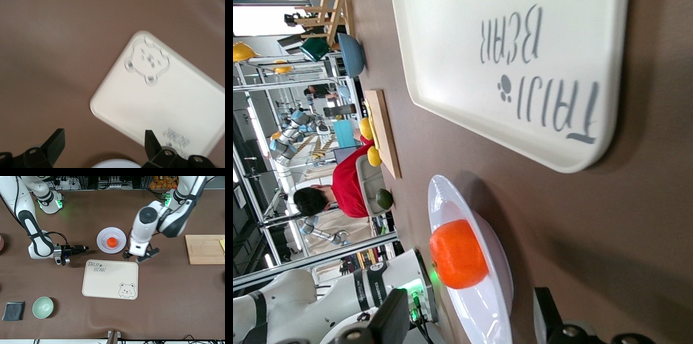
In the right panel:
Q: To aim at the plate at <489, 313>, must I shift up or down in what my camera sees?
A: down
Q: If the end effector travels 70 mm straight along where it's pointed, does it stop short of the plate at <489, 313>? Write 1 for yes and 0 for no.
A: 1
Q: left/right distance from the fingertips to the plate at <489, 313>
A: right 11 mm
